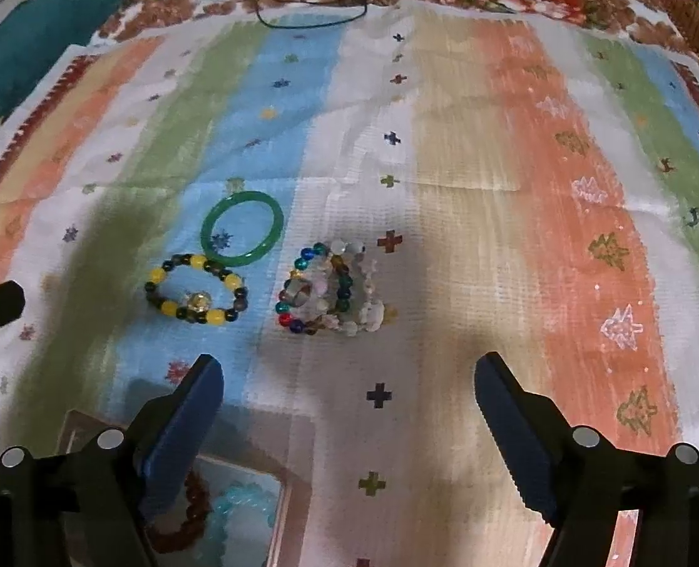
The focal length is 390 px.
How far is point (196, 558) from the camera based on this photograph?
18.3 cm

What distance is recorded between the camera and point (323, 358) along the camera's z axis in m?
0.250

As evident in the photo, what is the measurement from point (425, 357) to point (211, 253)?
0.188 metres

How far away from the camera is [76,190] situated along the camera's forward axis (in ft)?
1.171

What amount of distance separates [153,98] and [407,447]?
1.685 feet

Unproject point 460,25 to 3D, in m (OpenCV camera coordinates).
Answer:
(0.167, -0.386, 0.468)

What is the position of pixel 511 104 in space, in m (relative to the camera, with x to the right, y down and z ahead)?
(0.180, -0.196, 0.366)

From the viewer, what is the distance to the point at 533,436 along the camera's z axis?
76mm

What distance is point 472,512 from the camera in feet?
0.625

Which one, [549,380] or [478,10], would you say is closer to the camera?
[549,380]

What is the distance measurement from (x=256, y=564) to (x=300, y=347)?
0.149 meters

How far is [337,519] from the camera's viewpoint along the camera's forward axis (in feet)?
0.649

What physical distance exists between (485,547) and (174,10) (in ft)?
3.084

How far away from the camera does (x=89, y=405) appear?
0.778 ft

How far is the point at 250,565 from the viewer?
0.594ft

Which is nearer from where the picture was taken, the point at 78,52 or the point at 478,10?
the point at 478,10

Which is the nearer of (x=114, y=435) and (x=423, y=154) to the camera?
(x=114, y=435)

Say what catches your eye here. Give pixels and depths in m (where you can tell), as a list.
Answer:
- red bead bracelet (178, 512)
- small open box (278, 537): 0.190 m
- green bangle (242, 229)
